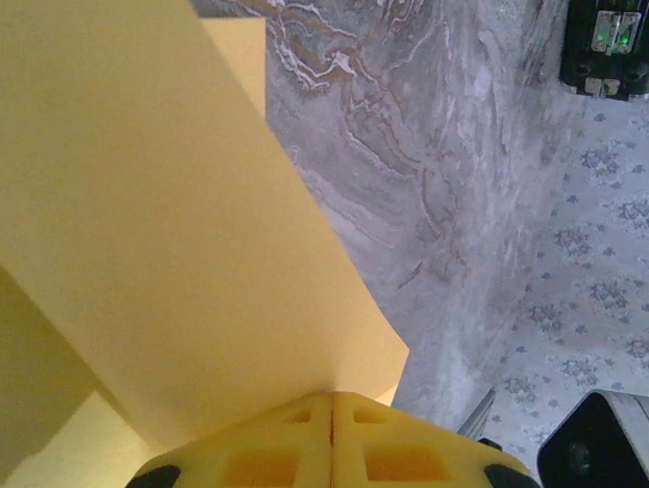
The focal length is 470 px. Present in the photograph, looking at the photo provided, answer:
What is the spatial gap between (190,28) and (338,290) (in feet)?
0.179

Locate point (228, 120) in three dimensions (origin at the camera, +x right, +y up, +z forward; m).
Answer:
(-0.015, 0.019, 0.073)

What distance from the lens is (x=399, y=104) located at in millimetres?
148

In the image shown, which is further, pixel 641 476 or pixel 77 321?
pixel 641 476

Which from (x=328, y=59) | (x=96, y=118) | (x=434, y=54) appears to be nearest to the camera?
(x=96, y=118)

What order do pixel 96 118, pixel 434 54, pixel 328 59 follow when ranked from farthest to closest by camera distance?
1. pixel 434 54
2. pixel 328 59
3. pixel 96 118

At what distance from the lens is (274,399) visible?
0.092m

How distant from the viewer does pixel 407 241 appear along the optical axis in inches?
7.60

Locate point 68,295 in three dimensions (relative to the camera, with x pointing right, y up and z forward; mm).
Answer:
(-37, -7, 68)

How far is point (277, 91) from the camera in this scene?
0.099 meters

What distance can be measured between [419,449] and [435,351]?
0.764ft

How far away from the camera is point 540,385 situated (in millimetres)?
692

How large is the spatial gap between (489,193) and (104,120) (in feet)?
0.848

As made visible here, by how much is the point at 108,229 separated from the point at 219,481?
3.8 centimetres

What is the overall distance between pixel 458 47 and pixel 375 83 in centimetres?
6.2

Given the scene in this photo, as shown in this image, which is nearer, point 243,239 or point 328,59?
point 243,239

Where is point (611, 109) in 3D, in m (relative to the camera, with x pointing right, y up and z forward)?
(0.391, 0.183, 0.634)

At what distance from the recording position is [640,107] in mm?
617

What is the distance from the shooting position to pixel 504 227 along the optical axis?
14.23 inches

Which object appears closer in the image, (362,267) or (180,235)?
(180,235)

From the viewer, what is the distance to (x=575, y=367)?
667 millimetres

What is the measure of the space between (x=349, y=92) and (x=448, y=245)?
142mm

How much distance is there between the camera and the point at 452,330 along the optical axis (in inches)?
12.45
